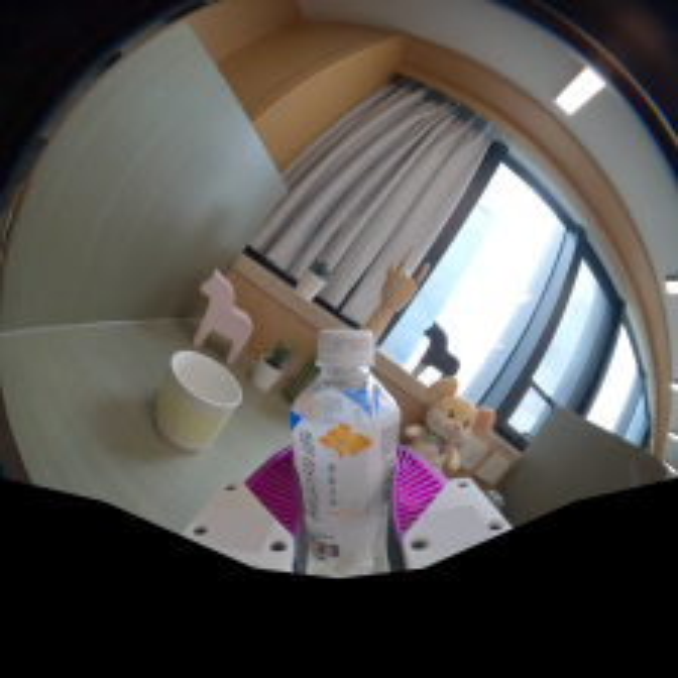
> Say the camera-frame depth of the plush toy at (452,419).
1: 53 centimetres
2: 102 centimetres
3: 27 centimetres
1
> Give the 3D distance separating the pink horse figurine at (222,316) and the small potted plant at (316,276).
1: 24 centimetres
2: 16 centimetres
1
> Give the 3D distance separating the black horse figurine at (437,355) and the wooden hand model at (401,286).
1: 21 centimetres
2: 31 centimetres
1
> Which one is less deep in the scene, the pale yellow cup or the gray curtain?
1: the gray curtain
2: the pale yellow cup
2
